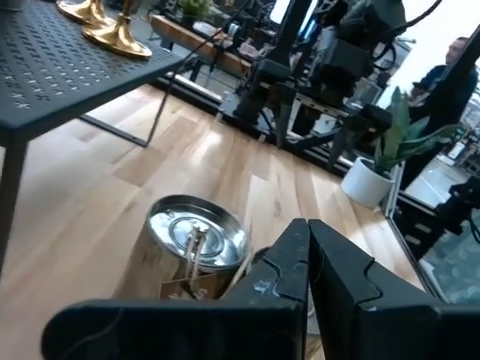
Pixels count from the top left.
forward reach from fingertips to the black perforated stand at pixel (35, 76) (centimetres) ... 11.1
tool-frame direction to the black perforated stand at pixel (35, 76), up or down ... up
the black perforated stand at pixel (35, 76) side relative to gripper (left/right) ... left
